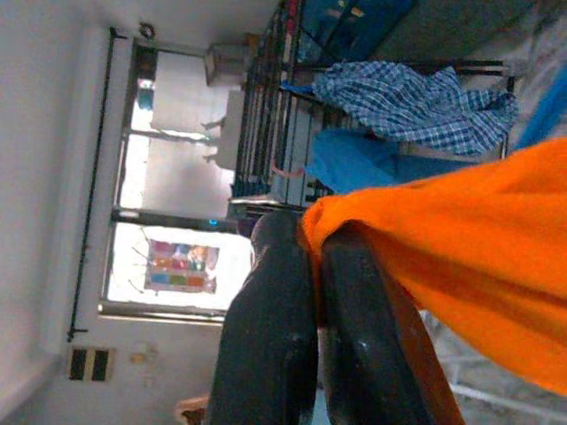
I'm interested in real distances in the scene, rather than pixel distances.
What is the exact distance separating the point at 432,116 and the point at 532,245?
691 mm

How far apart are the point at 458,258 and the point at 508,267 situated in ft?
0.04

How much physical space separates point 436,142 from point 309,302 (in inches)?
25.13

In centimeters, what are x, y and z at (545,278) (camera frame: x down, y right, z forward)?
(1.5, 6.0, 8.2)

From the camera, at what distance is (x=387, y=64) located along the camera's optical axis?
0.77m

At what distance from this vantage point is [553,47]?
3.487 feet

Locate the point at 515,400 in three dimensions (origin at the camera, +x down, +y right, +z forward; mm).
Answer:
(423, 514, 797)

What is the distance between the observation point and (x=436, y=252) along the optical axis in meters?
0.08

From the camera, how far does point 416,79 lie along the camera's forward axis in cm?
75.4

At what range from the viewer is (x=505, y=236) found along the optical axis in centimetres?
8.4

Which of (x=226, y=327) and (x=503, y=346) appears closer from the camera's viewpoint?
(x=226, y=327)

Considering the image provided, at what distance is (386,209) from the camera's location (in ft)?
0.27

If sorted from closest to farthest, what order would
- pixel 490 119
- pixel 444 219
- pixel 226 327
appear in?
pixel 226 327 → pixel 444 219 → pixel 490 119

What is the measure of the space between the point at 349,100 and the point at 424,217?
695 millimetres

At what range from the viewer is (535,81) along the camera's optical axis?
1.11 metres

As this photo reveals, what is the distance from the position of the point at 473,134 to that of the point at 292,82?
15.24 inches

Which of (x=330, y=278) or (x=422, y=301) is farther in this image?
(x=422, y=301)

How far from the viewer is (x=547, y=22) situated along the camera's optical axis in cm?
109.5

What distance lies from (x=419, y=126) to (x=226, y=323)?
2.211ft

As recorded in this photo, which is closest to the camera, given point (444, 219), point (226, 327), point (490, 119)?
point (226, 327)

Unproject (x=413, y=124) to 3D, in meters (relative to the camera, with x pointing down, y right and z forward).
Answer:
(-0.166, 0.239, 0.671)

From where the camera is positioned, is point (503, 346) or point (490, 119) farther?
point (490, 119)

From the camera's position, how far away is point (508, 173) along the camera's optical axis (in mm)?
95
